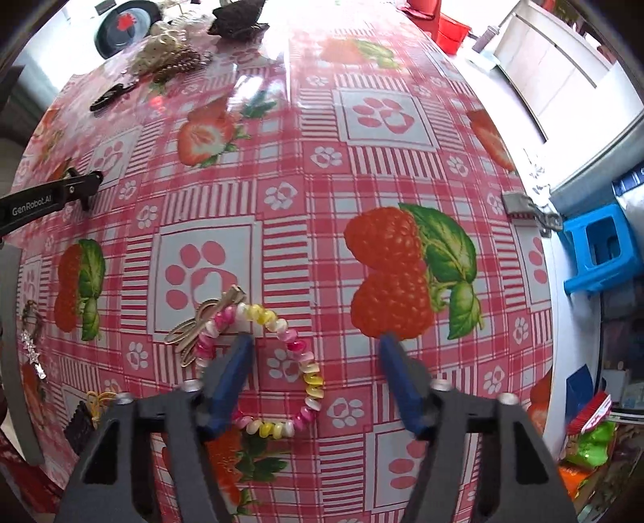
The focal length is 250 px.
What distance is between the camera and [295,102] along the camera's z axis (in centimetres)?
16.0

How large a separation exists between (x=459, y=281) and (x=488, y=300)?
2.6cm

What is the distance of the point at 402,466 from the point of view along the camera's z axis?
10.7 cm

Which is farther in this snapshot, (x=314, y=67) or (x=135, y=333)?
(x=314, y=67)

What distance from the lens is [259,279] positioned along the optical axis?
131mm

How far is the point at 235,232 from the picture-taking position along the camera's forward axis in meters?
0.137

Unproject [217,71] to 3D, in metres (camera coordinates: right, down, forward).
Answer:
(-0.103, -0.212, 0.178)

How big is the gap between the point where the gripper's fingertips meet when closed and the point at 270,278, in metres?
0.043

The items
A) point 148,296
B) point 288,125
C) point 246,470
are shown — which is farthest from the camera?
point 288,125

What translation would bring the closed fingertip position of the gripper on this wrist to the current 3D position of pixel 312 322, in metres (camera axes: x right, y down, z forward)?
(-0.003, -0.012, -0.004)

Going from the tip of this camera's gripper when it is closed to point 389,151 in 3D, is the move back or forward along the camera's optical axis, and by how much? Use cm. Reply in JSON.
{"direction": "forward", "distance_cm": 2.0}

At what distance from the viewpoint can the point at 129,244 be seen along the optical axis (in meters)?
0.137

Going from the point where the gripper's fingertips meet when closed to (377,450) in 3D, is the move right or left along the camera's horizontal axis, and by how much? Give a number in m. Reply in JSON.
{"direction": "right", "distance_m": 0.034}

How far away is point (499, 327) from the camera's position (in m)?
0.124

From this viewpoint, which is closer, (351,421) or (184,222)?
(351,421)

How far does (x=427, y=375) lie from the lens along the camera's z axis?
0.081m

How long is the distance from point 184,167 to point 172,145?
34 millimetres

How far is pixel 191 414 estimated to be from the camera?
0.061m

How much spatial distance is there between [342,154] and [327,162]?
0.012 meters

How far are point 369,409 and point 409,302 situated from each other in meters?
0.062

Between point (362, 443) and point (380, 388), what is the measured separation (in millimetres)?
35

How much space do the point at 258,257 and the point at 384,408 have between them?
10.8 centimetres

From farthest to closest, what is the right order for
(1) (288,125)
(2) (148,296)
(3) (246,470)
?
(1) (288,125)
(2) (148,296)
(3) (246,470)

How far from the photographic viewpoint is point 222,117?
0.159 m

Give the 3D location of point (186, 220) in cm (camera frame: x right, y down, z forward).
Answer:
(-8.1, -3.4, 13.9)

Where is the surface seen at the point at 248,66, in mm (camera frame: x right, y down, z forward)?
(-68, -209, 177)

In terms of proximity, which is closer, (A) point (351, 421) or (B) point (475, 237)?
(A) point (351, 421)
